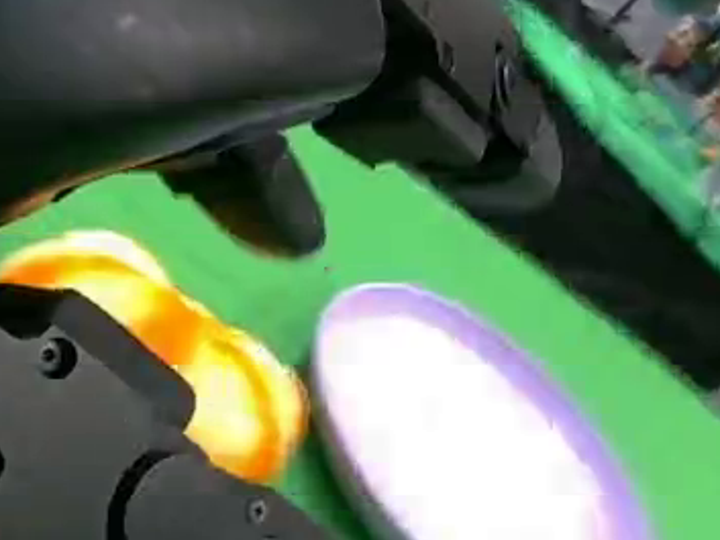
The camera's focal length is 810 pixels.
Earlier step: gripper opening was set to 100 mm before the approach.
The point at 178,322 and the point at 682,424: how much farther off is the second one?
around 36.2 centimeters
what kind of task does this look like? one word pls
Pick-and-place
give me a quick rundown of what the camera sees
Black gripper parts fill the top and lower left of the view, over a green surface. A glossy orange and yellow lumpy object sits next to a bright white dish with a purple edge. The top right corner shows a blurry, cluttered background.
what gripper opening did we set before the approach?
The gripper opening was set to 100 mm.
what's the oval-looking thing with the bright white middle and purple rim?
It looks like a plate.
